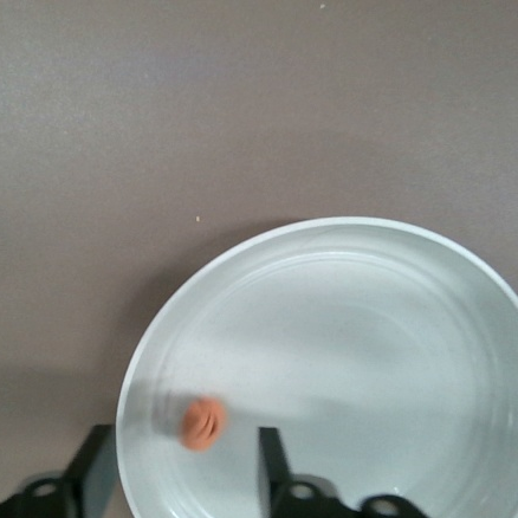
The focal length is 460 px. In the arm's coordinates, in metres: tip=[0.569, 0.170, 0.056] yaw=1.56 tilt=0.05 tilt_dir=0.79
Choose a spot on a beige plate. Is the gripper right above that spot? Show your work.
Beige plate: at (405, 343)
Going straight down, the gripper lands at: (189, 393)
Error right in the picture ≈ 0.105 m
Error up in the picture ≈ 0.021 m
Picture right, in the arm's axes = (cos(yaw), sin(yaw)) = (cos(1.56), sin(1.56)) = (0.011, 1.000)
Picture up, in the arm's axes = (-sin(yaw), cos(yaw)) = (-1.000, 0.011)
Move = error right × picture right + error up × picture up = 0.105 × (0.011, 1.000) + 0.021 × (-1.000, 0.011) = (-0.020, 0.105) m
New position = tip + move = (0.569, 0.170) + (-0.020, 0.105) = (0.549, 0.275) m
Length of the move = √((-0.020)² + 0.105²) = 0.107 m
Lined up (within 0.02 m)? 0.107 ≥ 0.02, so no
